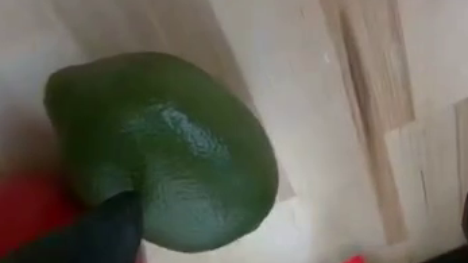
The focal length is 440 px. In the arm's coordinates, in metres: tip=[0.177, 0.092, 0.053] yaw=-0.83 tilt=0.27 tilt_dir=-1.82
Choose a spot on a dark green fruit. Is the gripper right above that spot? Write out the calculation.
Dark green fruit: pixel (162, 136)
Where the gripper would land: (275, 92)
Offset right in the picture ≈ -0.037 m
Offset up in the picture ≈ 0.011 m (measured in the arm's xy plane; from this camera angle, the point appears below the landing spot)
Picture right, in the arm's axes = (cos(yaw), sin(yaw)) = (cos(-0.83), sin(-0.83)) = (0.675, -0.738)
Picture up, in the arm's axes = (-sin(yaw), cos(yaw)) = (0.738, 0.675)
Move = offset right × picture right + offset up × picture up = -0.037 × (0.675, -0.738) + 0.011 × (0.738, 0.675) = (-0.017, 0.035) m
Target = tip + move = (0.177, 0.092) + (-0.017, 0.035) = (0.160, 0.127) m
Distance to move = √((-0.017)² + 0.035²) = 0.039 m
Lined up (within 0.02 m)? 0.039 ≥ 0.02, so no
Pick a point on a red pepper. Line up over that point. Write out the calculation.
Red pepper: pixel (10, 209)
Where the gripper would land: (275, 92)
Offset right in the picture ≈ -0.084 m
Offset up in the picture ≈ -0.011 m
Picture right, in the arm's axes = (cos(yaw), sin(yaw)) = (cos(-0.83), sin(-0.83)) = (0.675, -0.738)
Picture up, in the arm's axes = (-sin(yaw), cos(yaw)) = (0.738, 0.675)
Move = offset right × picture right + offset up × picture up = -0.084 × (0.675, -0.738) + (-0.011) × (0.738, 0.675) = (-0.065, 0.055) m
Target = tip + move = (0.177, 0.092) + (-0.065, 0.055) = (0.112, 0.147) m
Distance to move = √((-0.065)² + 0.055²) = 0.085 m
Lined up before the move (within 0.02 m)? 0.085 ≥ 0.02, so no
